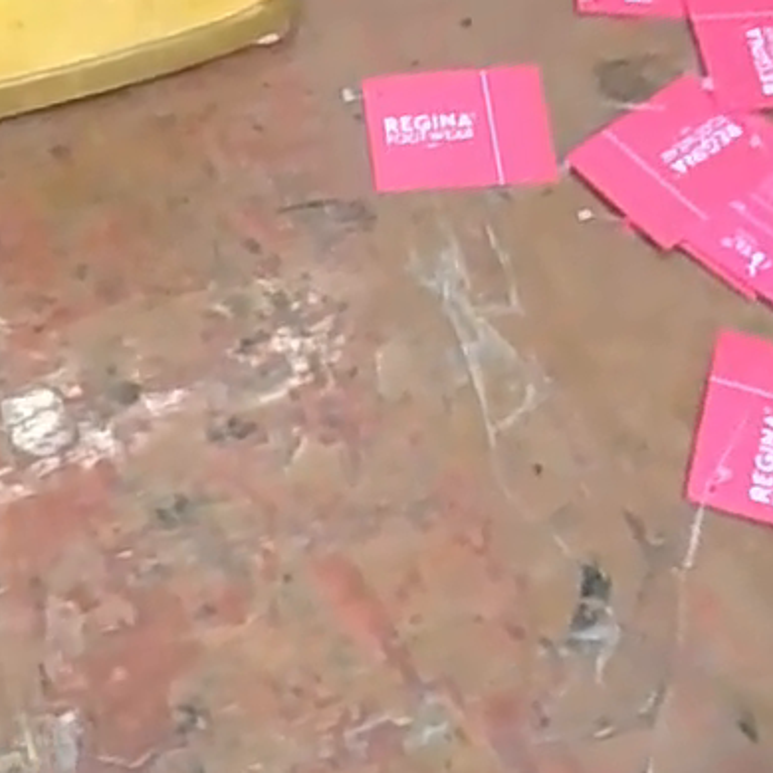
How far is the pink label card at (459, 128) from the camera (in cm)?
49.7
